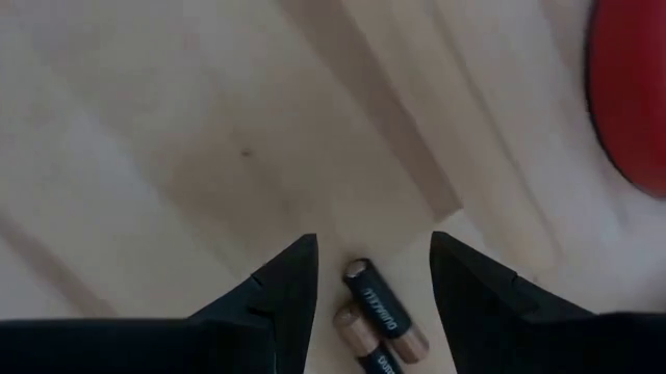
gripper pushed 3cm where it points... still short of the battery @ (380, 305)?
=> no
how to center the jaws on the battery @ (380, 305)? left or right, up or down, how much
A rough figure will do.
=> 1cm right, then 3cm down
